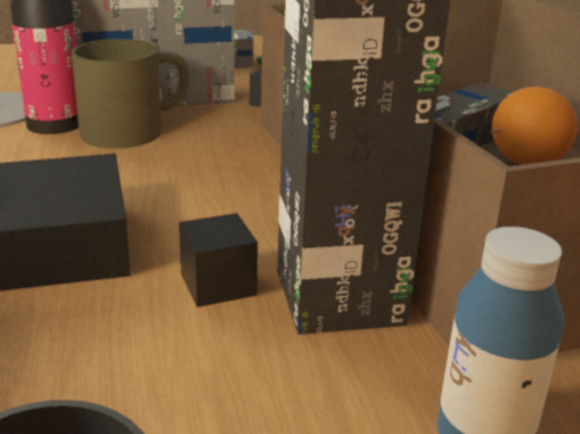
Question: Give the 3D distance separating the spot at column 475, row 148 and the block seen at column 218, row 259. Answer in centimeters.
Answer: 16.2 cm.

Question: Find the distance between the spot at column 491, row 114 and the camera. Answer in centimeters.
Answer: 66.3 cm.

Question: What is the depth separation between the spot at column 432, row 125 and the box seen at column 38, row 224, the farther of the two? Answer in centimeters.
Answer: 6.1 cm.

Question: Which is farther away in this picture, the block seen at column 218, row 259 or the spot at column 383, row 1?
Answer: The block seen at column 218, row 259.

Question: Estimate depth: the spot at column 342, row 343. Answer in centimeters.
Answer: 41.5 cm.

